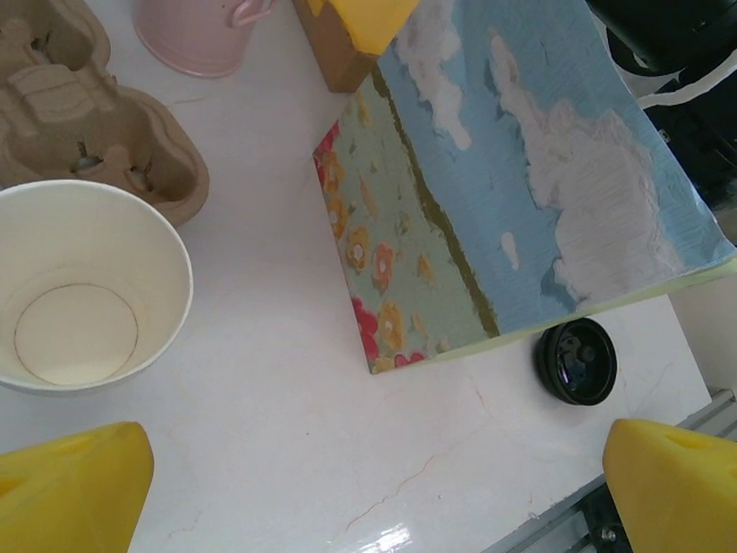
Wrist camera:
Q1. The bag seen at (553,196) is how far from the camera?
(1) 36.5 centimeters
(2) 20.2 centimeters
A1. (2)

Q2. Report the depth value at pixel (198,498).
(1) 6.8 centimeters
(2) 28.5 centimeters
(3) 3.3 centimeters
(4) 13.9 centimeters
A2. (2)

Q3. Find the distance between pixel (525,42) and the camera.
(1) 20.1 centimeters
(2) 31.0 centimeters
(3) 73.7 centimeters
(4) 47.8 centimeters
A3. (1)

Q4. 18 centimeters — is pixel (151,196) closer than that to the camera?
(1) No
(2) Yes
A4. (1)

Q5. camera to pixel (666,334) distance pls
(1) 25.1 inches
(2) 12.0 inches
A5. (1)

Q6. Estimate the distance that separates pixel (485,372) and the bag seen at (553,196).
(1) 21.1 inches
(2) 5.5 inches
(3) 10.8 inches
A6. (3)

